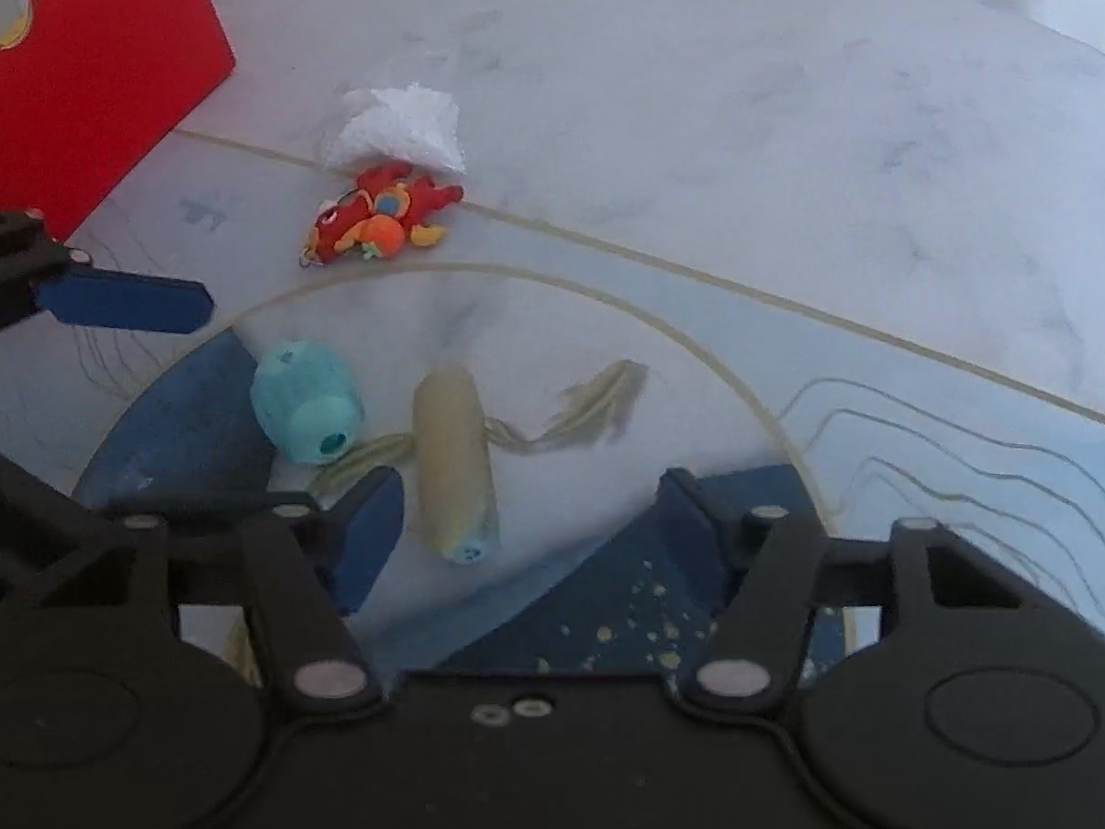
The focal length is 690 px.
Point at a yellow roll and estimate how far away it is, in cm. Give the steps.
Position in the image: (454, 469)
Endpoints: (418, 470), (489, 461)
Apparent size = sqrt((489 - 418)^2 + (470 - 461)^2) = 72 px
Real size ≈ 1.8 cm
Depth = focal length * real size / apparent size = 690 * 1.8 / 72 = 17.2 cm
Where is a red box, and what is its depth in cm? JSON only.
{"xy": [46, 121], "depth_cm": 24.6}
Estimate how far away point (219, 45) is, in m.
0.326
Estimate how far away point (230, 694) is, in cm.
5.1
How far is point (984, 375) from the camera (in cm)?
18.3
